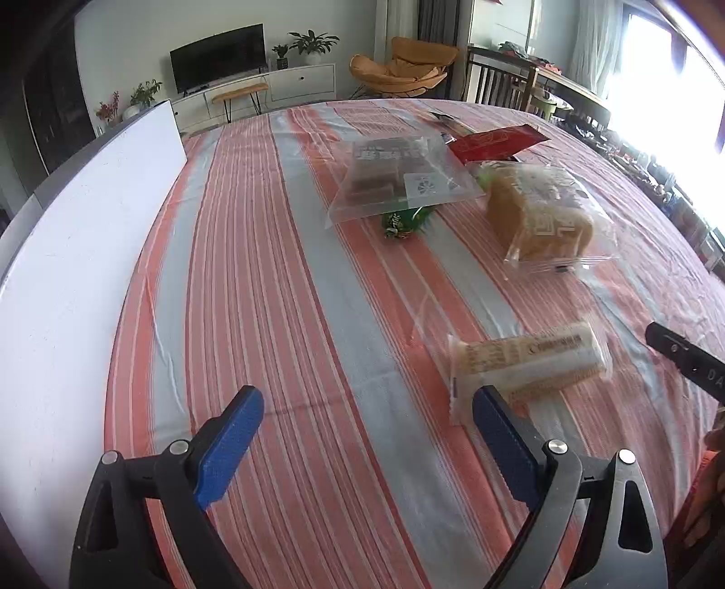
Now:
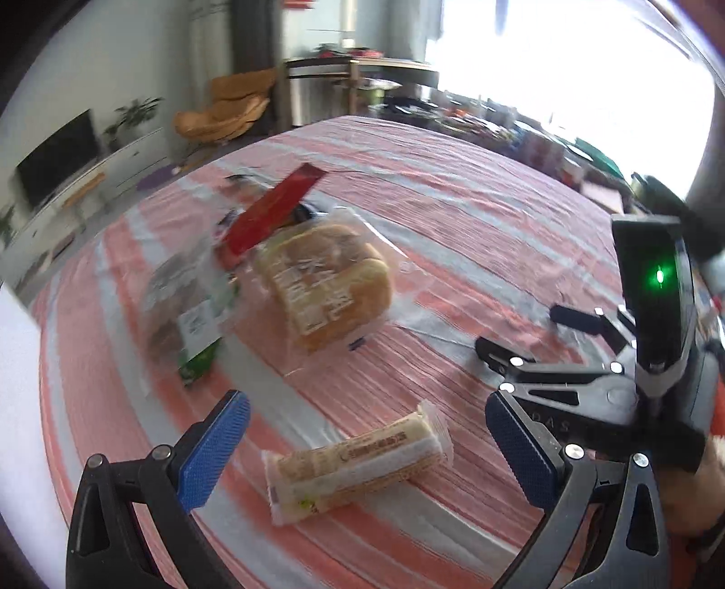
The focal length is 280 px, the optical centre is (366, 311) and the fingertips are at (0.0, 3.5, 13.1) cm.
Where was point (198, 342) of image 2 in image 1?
[423, 199]
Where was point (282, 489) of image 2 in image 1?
[463, 381]
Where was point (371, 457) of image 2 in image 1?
[555, 353]
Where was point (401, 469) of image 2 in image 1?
[578, 370]
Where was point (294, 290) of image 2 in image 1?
[534, 197]
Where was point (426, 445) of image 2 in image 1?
[595, 352]
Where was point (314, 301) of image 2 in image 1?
[550, 213]
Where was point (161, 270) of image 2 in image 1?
[380, 140]
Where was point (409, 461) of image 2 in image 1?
[584, 364]
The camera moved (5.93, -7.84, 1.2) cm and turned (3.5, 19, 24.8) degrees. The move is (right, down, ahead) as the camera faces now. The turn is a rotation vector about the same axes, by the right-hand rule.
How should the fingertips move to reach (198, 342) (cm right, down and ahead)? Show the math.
In image 1: (423, 199)
Lens distortion: too large to triangulate
Estimated depth ~ 15.5 cm
Right of the camera ~ -10.7 cm
Down from the camera ~ 2.0 cm
From the fingertips = (right, down, depth) - fingertips = (-10.7, 2.0, 15.5) - (0.0, 3.5, 13.1) = (-10.7, -1.5, 2.4) cm
If I closed now, would that point be between the fingertips? no
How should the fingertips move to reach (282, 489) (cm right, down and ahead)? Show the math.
In image 1: (463, 381)
Lens distortion: too large to triangulate
Estimated depth ~ 13.0 cm
Right of the camera ~ -4.8 cm
Down from the camera ~ 10.1 cm
From the fingertips = (right, down, depth) - fingertips = (-4.8, 10.1, 13.0) - (0.0, 3.5, 13.1) = (-4.8, 6.6, -0.1) cm
If I closed now, would that point be between the fingertips? no
